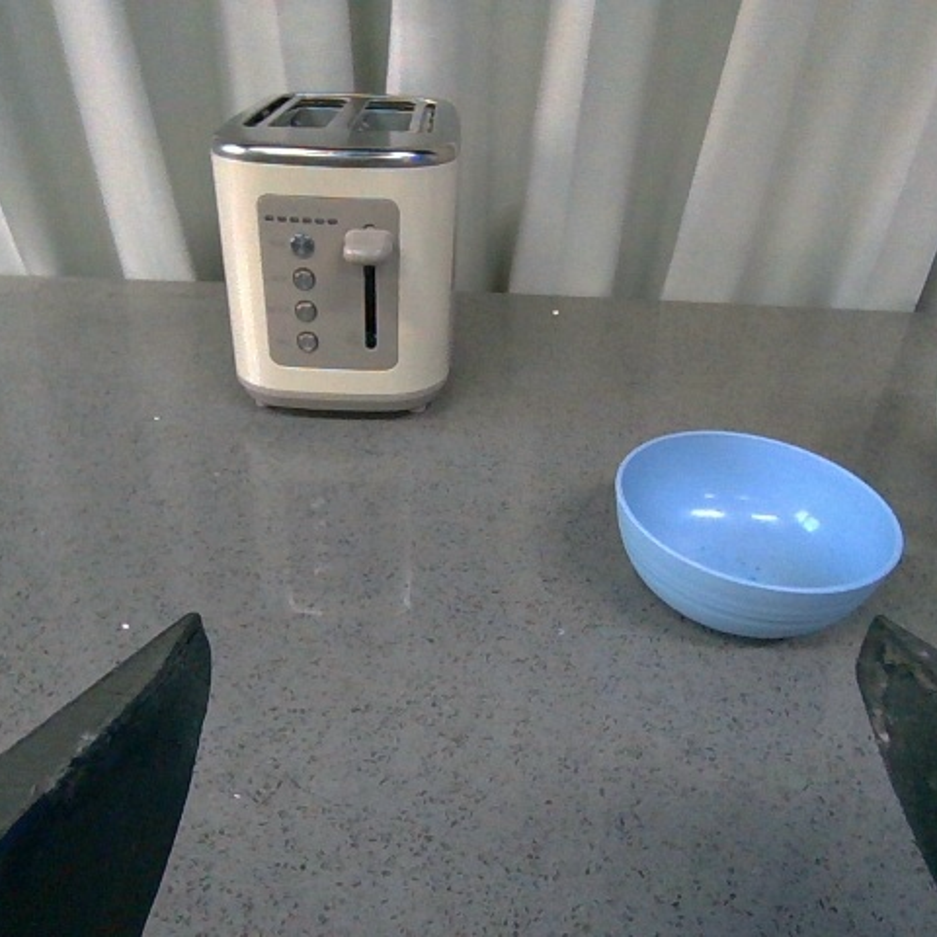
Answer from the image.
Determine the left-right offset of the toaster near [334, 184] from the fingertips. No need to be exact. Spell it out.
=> seventy-seven millimetres left
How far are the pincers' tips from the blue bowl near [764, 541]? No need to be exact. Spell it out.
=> three hundred fifty-seven millimetres
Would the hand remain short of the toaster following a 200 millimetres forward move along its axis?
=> yes
